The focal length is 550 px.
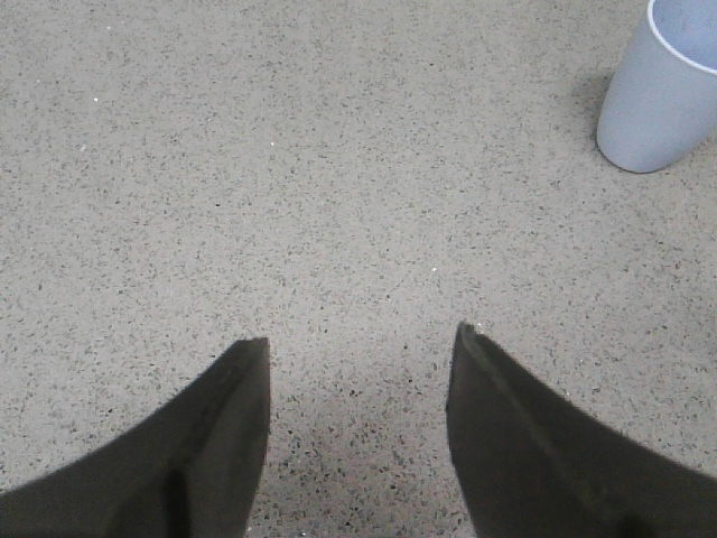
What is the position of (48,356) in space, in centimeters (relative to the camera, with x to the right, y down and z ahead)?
(-17.6, 6.4, 31.4)

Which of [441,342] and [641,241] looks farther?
[641,241]

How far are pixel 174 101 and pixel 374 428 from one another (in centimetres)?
27.1

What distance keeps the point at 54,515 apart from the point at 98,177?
0.350m

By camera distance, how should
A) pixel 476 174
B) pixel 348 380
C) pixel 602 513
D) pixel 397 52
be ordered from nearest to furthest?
pixel 602 513 < pixel 348 380 < pixel 476 174 < pixel 397 52

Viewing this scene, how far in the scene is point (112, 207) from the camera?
1.184ft

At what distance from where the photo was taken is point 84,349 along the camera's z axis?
0.317 m

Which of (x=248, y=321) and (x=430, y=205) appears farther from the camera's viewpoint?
(x=430, y=205)

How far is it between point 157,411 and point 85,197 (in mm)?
321

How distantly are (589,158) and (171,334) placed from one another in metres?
0.301

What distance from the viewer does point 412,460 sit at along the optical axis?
293 mm

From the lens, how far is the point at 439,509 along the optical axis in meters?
0.281

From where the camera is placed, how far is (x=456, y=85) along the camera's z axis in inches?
16.46

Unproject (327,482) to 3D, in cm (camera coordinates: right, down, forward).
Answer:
(-1.6, 12.3, 28.6)

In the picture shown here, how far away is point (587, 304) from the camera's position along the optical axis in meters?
0.336

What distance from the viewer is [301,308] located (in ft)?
1.086

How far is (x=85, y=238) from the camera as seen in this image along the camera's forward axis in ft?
1.148

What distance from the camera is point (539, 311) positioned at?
33.3 cm

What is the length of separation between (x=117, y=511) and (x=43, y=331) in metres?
0.305

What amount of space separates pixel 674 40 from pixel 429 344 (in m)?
0.245

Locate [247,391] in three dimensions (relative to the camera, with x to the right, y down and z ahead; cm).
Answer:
(-2.0, 2.7, 10.0)

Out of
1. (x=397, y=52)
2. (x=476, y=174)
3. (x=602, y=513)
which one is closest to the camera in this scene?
(x=602, y=513)

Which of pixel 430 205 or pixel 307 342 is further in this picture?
pixel 430 205
